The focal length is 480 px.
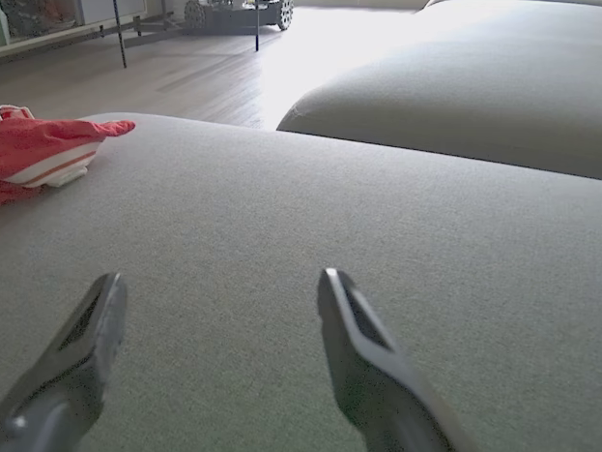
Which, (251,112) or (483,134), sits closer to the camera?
(483,134)

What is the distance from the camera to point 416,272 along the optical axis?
12.03 inches

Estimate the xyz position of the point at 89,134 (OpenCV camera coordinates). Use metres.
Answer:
(-0.194, -0.086, 0.417)

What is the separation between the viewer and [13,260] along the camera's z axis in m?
0.310

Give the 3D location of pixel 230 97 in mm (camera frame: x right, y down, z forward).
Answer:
(-293, -530, 1967)

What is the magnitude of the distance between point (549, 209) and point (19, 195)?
0.420m

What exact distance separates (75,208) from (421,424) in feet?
1.183

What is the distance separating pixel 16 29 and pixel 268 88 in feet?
4.543

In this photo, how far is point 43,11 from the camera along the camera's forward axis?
2.395m

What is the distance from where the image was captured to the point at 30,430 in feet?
0.212

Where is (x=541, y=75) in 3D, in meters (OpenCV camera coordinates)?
(0.349, -0.222, 0.778)

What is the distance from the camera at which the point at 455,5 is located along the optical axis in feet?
4.638

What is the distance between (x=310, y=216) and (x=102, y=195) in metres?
0.177

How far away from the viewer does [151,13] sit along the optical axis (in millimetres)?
3073

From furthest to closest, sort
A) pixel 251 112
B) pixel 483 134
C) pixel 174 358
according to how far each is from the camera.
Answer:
pixel 251 112 → pixel 483 134 → pixel 174 358

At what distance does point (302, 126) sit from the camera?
73.4 centimetres

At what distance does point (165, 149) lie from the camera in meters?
0.478

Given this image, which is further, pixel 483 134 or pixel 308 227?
pixel 483 134

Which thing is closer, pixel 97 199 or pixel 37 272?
pixel 37 272

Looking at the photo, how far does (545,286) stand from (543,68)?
2.074 ft

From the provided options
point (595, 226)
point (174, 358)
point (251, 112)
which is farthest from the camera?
point (251, 112)

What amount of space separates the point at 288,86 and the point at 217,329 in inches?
76.28

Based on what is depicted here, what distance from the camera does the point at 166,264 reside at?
308 mm
